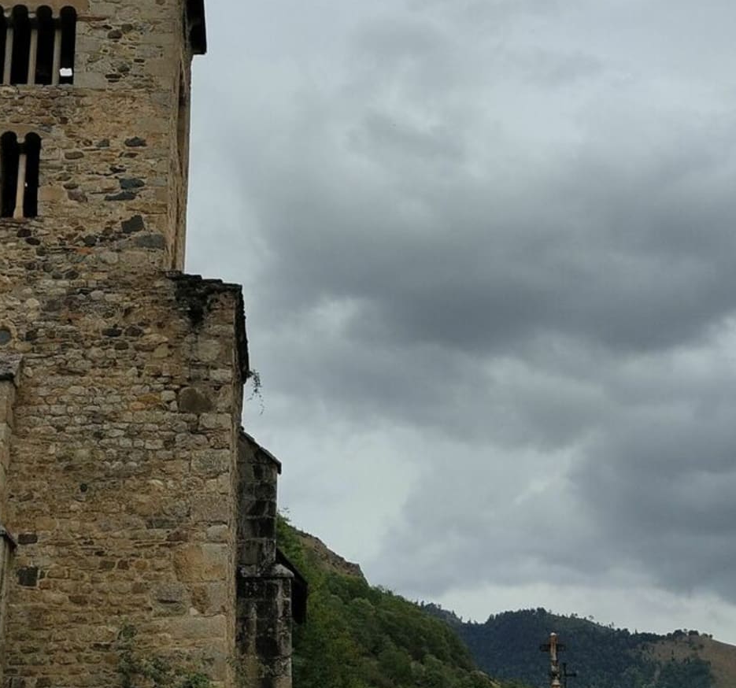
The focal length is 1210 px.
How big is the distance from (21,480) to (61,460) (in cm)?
58

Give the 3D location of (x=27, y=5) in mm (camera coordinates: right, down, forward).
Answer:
(-5457, -5425, 19024)

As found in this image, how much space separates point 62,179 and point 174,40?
3019mm

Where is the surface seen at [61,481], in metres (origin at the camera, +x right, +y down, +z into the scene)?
(-4.15, 1.85, 16.49)

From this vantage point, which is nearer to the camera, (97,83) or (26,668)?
(26,668)

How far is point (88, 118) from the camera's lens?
18388 mm

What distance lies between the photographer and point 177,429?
16.7 m

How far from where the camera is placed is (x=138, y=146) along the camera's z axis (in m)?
18.2

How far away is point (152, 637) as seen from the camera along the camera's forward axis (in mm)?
15863

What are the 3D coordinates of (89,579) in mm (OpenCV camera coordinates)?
(-3664, 3083, 16091)

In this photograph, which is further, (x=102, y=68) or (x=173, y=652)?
(x=102, y=68)

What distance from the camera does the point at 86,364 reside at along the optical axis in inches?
671

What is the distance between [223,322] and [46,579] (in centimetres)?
418

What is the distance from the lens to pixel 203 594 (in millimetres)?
15985

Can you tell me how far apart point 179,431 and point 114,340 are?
1675 mm

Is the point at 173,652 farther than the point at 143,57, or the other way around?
the point at 143,57

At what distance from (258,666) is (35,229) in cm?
709

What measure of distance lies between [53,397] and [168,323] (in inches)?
74.2

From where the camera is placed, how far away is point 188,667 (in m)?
15.7

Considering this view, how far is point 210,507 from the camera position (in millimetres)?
16316

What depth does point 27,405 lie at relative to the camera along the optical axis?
1686 centimetres
